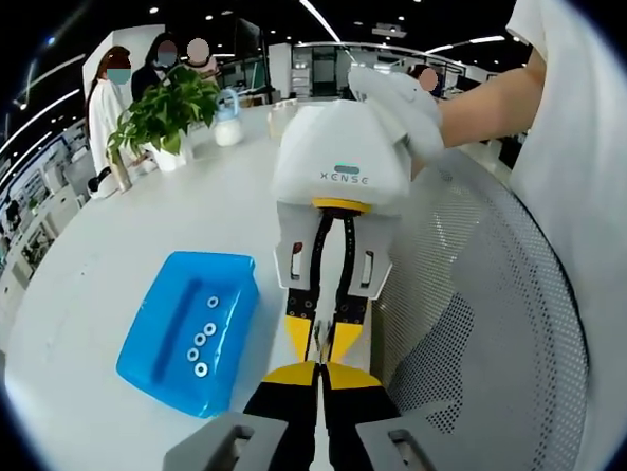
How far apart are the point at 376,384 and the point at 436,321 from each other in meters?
0.16

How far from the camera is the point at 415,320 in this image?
21.4cm

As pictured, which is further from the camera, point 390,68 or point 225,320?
point 390,68

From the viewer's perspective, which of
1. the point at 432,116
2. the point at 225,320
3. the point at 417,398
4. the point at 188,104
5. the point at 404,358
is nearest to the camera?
the point at 432,116

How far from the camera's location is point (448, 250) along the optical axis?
0.718 feet

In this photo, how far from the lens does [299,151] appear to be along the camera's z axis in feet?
0.29

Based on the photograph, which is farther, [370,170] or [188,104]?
[188,104]

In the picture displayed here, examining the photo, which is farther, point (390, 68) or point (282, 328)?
point (390, 68)

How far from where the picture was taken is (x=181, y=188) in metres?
0.49

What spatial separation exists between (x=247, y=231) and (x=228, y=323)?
0.19 meters

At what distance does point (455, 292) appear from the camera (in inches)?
7.68

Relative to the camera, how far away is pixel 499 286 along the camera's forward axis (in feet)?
0.49

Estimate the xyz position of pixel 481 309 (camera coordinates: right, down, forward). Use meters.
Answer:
(0.161, 0.068, 0.160)

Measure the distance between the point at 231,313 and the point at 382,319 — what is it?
16.8 centimetres

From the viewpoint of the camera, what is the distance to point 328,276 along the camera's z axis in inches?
10.72

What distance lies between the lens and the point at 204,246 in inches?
12.79

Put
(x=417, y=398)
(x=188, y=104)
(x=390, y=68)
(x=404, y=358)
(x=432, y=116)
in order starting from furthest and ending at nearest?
1. (x=390, y=68)
2. (x=188, y=104)
3. (x=404, y=358)
4. (x=417, y=398)
5. (x=432, y=116)

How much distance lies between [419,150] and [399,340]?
20.0 cm

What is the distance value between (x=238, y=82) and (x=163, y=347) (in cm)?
590.3

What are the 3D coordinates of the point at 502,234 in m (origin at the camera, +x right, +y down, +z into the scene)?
(0.179, -0.005, 0.155)

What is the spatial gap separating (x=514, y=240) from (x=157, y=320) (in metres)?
0.38

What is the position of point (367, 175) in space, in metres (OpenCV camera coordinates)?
(0.021, -0.024, 0.085)

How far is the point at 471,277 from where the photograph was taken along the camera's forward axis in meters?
0.18
